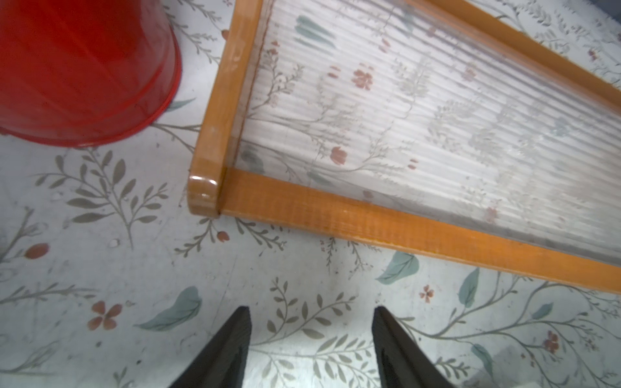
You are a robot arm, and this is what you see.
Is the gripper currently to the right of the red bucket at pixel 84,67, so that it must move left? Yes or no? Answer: yes
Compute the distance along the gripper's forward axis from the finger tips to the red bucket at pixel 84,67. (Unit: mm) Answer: ~22 mm
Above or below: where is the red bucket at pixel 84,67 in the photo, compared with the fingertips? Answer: above
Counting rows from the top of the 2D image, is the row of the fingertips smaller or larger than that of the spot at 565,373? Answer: smaller
